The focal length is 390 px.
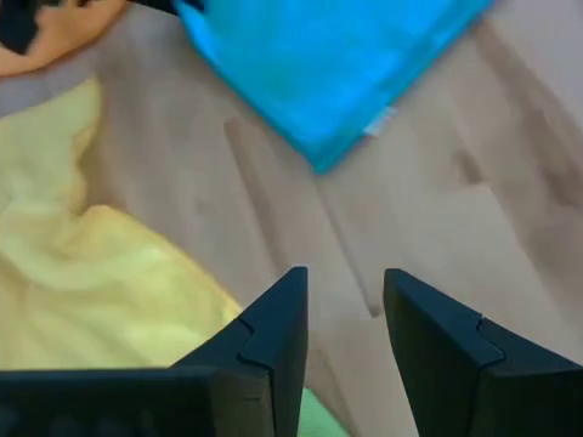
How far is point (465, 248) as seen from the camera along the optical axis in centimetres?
20.6

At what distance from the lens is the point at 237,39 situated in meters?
0.27

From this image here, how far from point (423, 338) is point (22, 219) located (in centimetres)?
30.2

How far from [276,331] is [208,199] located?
0.674 ft

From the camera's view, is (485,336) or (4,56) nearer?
(485,336)

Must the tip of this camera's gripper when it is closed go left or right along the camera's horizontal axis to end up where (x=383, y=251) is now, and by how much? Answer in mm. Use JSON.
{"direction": "right", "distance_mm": 34}

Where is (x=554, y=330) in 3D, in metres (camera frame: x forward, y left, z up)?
(0.185, -0.130, -0.056)

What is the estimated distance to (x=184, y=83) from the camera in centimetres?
29.0

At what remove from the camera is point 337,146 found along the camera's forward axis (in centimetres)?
23.6

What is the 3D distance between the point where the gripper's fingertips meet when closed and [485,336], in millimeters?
44

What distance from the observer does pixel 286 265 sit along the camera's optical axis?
0.783 ft

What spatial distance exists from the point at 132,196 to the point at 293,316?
9.52 inches

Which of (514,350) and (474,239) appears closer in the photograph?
(514,350)

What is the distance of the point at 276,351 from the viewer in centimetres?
6.3

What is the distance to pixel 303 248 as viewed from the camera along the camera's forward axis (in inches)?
9.33

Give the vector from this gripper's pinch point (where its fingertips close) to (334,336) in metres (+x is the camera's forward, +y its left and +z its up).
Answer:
(0.113, -0.007, -0.048)

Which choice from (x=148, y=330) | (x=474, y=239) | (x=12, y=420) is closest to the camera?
(x=12, y=420)

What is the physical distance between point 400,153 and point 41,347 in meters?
0.27

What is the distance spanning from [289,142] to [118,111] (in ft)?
0.47

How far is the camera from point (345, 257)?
0.23m

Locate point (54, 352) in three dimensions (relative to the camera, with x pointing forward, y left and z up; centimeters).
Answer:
(27.6, 16.0, -9.1)

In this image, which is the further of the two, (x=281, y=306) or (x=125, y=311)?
(x=125, y=311)

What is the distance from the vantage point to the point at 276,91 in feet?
0.84

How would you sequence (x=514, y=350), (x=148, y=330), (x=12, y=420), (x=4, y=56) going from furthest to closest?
1. (x=4, y=56)
2. (x=148, y=330)
3. (x=514, y=350)
4. (x=12, y=420)

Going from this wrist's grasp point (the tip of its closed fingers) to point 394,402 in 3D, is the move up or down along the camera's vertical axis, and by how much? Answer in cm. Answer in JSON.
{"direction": "down", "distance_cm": 7.9}

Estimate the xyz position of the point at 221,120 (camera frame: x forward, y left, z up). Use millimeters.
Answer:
(273, 47, 67)

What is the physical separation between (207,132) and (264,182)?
0.06m
